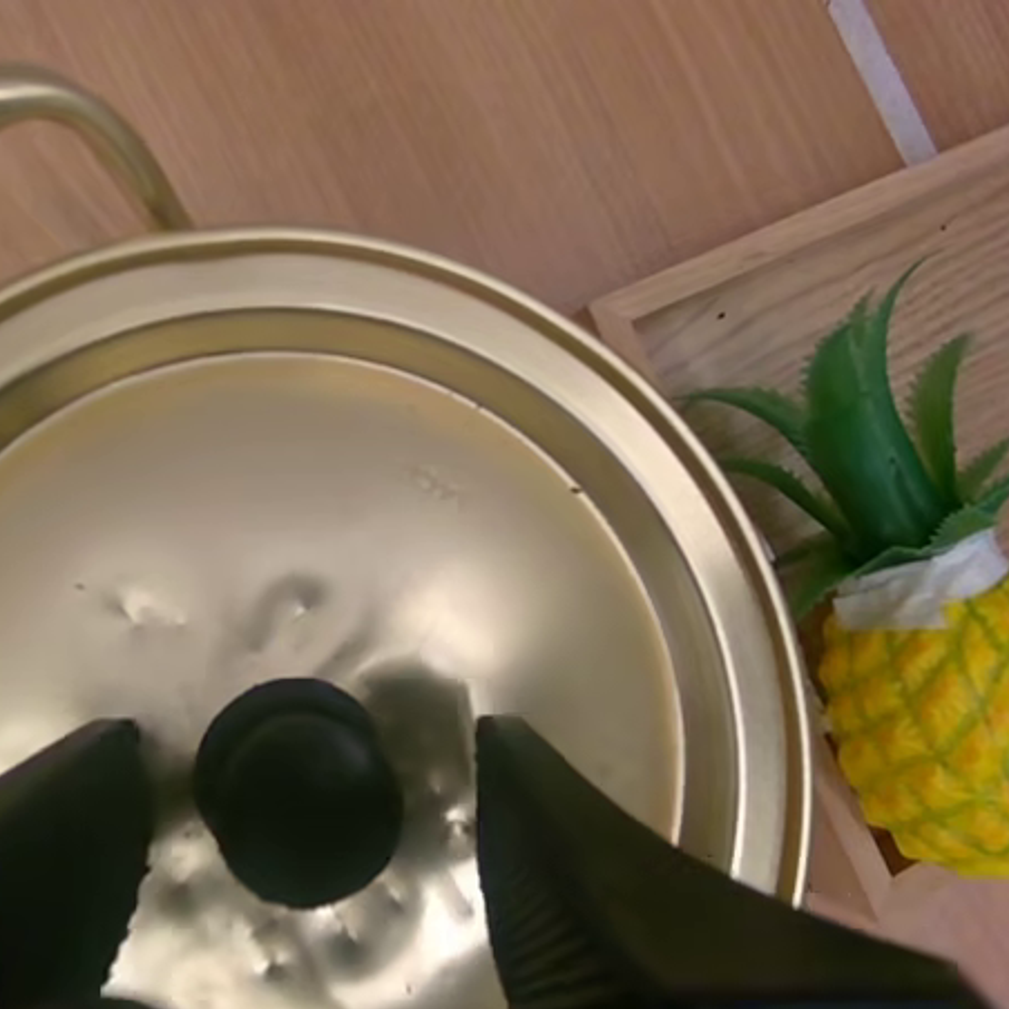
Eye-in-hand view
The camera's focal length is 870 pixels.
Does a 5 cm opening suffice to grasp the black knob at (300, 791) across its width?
Yes.
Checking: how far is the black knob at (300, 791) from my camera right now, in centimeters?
10.6
